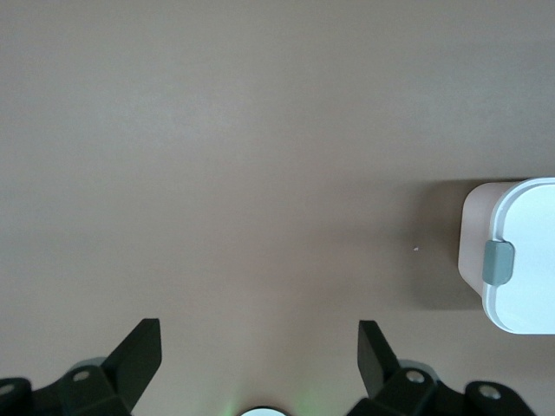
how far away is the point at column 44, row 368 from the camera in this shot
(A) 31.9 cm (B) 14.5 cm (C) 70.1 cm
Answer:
C
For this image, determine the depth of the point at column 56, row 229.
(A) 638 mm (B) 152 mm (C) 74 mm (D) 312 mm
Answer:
A
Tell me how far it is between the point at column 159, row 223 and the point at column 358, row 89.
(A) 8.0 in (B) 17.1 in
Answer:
B
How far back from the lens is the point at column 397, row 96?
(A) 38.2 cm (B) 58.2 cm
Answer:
B
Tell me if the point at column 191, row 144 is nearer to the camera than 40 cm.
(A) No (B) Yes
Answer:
A
